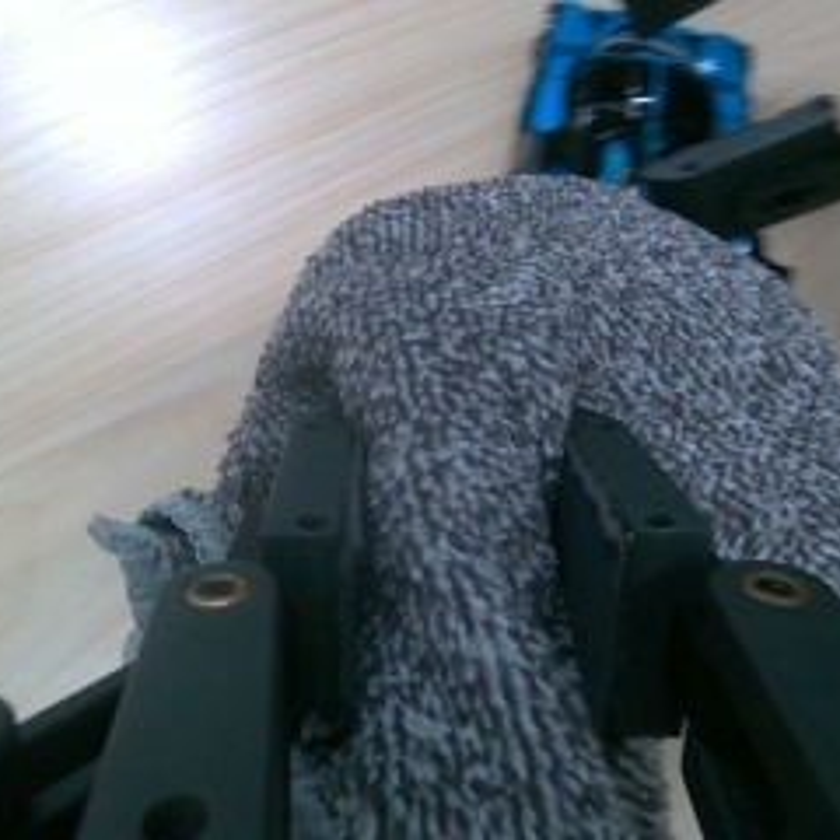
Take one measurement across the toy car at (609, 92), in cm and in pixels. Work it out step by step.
Real size ≈ 6.1 cm
Edge pixels: (535, 83), (747, 110)
Size in the image = √((747 − 535)² + (110 − 83)²) = 214 px
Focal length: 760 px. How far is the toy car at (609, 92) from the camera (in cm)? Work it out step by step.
Distance = focal length × real size ÷ size in the image = 760 × 6.1 ÷ 214 = 21.7 cm
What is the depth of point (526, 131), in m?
0.214
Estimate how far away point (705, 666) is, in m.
0.066
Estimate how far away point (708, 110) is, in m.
0.203
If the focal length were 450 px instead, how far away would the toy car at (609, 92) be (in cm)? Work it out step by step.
Distance = focal length × real size ÷ size in the image = 450 × 6.1 ÷ 214 = 12.8 cm
